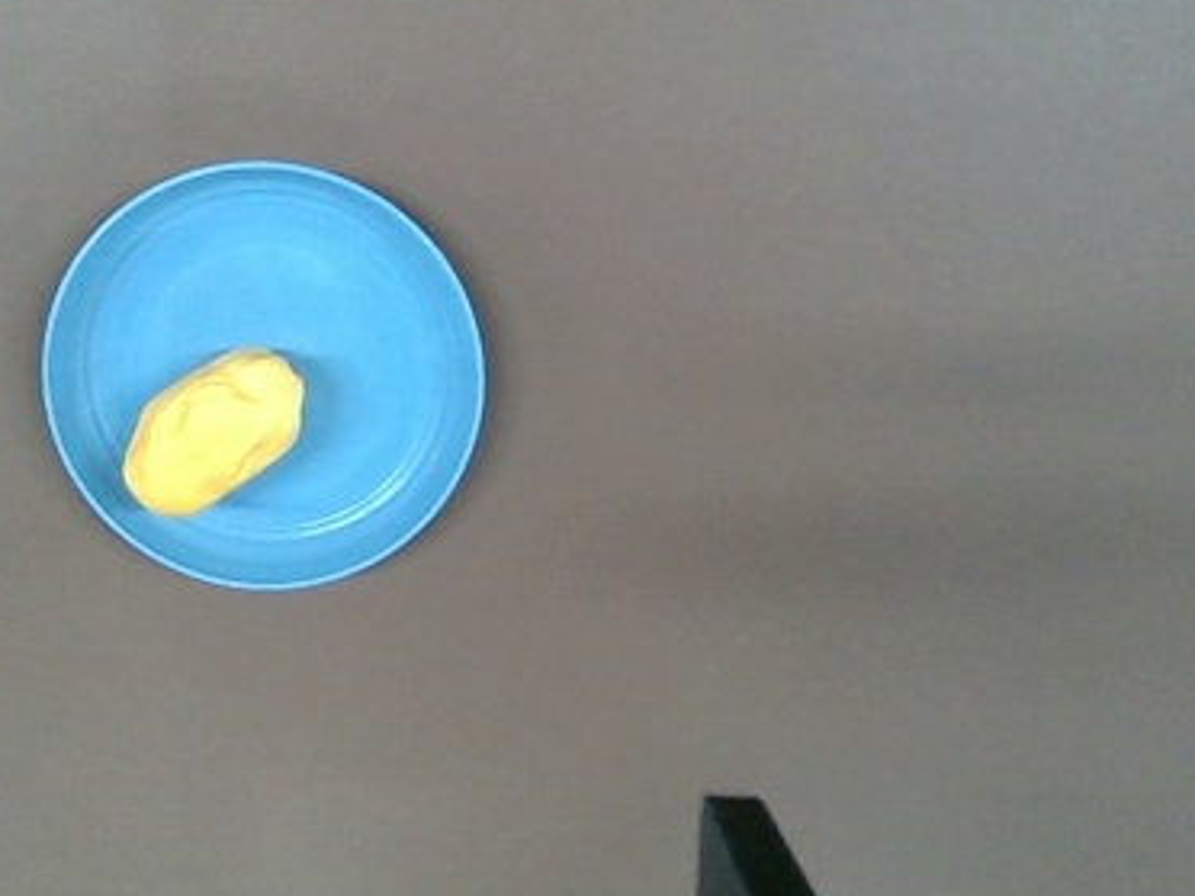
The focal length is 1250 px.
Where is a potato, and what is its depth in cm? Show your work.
Pixel: (213, 428)
Opposite edges: (129, 485), (299, 377)
Span in the image = √((299 - 129)² + (485 - 377)²) = 201 px
True span ≈ 8.7 cm
Depth = focal length · true span / span in the image = 1250 · 8.7 / 201 = 54.1 cm
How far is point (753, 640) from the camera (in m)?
0.61
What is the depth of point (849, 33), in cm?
54.9
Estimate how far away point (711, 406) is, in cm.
58.6
